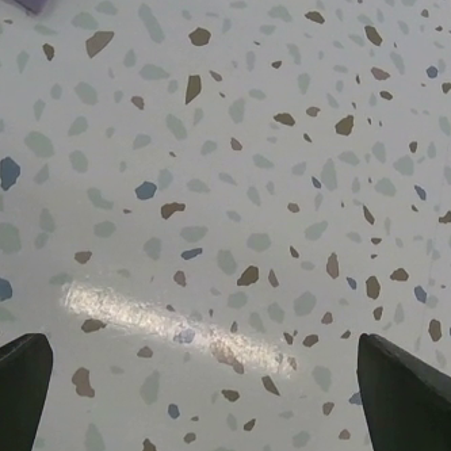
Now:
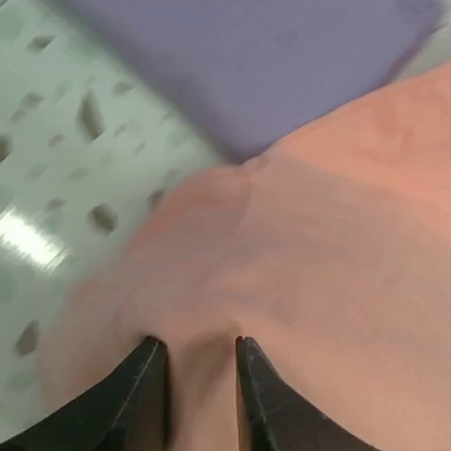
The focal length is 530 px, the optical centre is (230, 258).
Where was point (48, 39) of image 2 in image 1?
out of view
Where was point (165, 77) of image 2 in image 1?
out of view
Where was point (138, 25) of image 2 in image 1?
out of view
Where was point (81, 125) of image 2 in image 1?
out of view
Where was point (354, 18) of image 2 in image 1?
out of view
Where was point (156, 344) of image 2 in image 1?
on the gripper
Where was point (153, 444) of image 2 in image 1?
on the gripper
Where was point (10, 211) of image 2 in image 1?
out of view
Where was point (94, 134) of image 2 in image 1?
out of view
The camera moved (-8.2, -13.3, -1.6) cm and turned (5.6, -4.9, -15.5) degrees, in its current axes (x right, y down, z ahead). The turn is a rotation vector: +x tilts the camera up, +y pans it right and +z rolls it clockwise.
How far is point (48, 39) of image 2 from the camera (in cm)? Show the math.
Same point in image 1: out of view, so can't triangulate
Depth by eye ≈ 36.0 cm
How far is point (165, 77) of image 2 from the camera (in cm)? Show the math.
Same point in image 1: out of view, so can't triangulate
Depth by eye ≈ 35.6 cm
